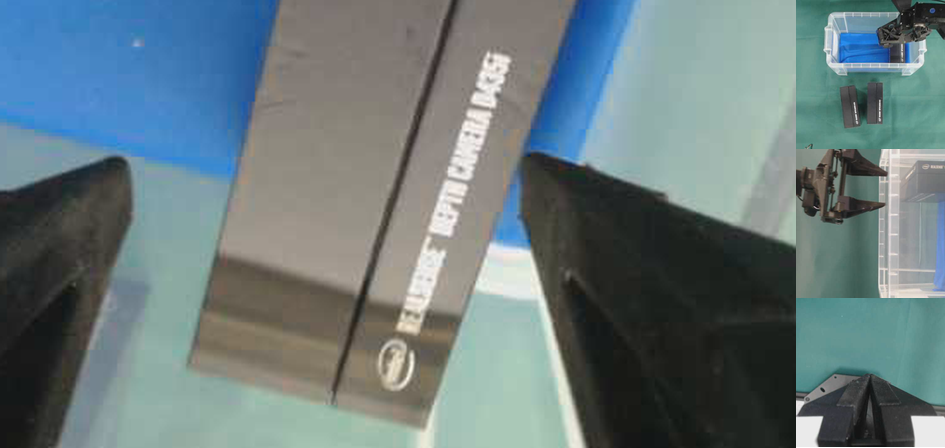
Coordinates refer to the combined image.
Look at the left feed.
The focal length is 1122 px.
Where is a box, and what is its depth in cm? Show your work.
Location: (424, 43)
Opposite edges: (278, 12), (546, 83)
Size in pixels = √((546 − 278)² + (83 − 12)²) = 277 px
Actual size ≈ 5.1 cm
Distance from the camera = focal length × actual size ÷ size in pixels = 1122 × 5.1 ÷ 277 = 20.7 cm
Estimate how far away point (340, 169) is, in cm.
21.6
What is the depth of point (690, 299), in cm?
10.2
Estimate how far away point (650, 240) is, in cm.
11.5
